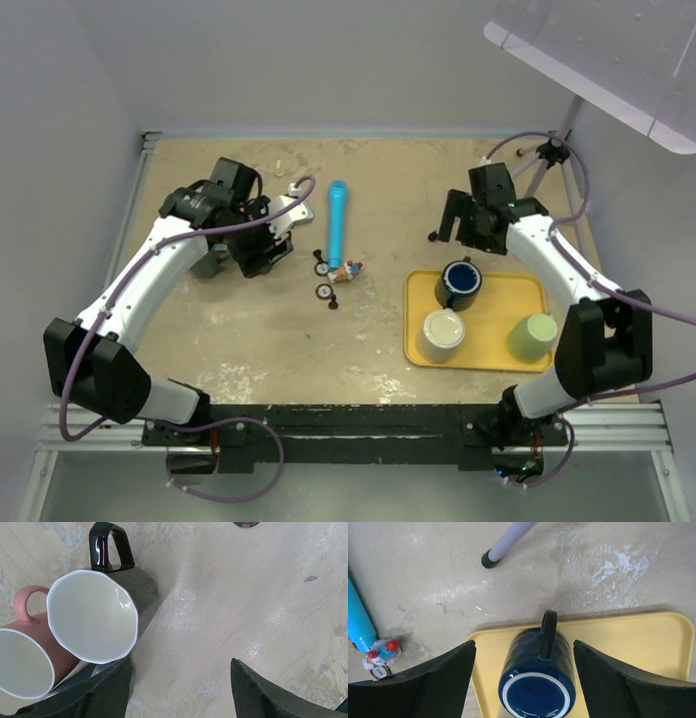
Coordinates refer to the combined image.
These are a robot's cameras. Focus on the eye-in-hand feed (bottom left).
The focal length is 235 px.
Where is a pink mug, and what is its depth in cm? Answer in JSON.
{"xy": [18, 656], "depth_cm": 25.5}
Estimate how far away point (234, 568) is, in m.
0.277
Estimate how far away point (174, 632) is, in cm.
31.5
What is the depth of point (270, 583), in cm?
27.9
